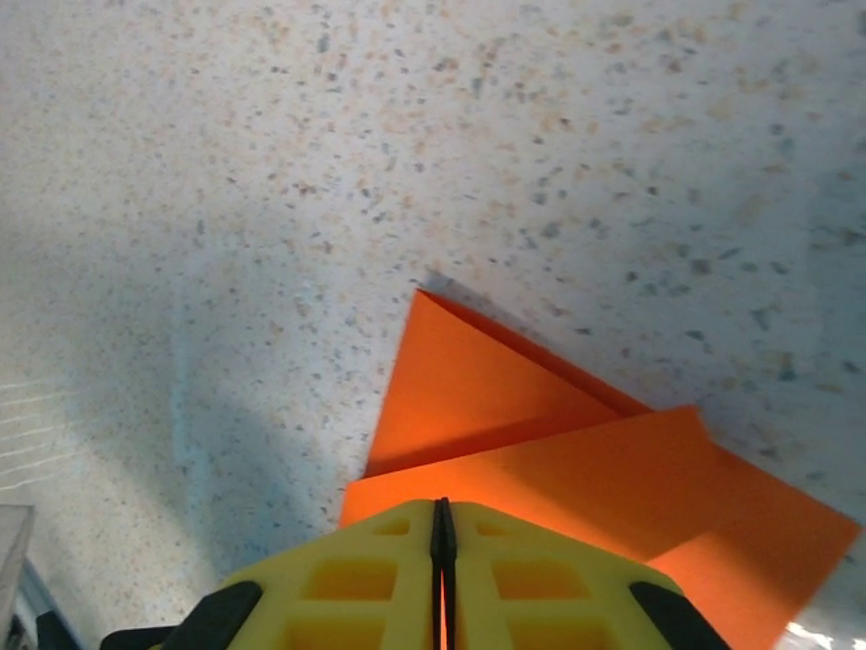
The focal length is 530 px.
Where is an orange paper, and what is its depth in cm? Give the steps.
Location: (489, 413)
Edges: (383, 407), (832, 566)
Apparent size = √((832 − 383)² + (566 − 407)²) = 476 px
True size ≈ 9.8 cm
Distance from the camera = focal length × true size / apparent size = 530 × 9.8 / 476 = 10.9 cm
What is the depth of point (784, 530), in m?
0.086
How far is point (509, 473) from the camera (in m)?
0.116
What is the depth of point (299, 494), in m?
0.174
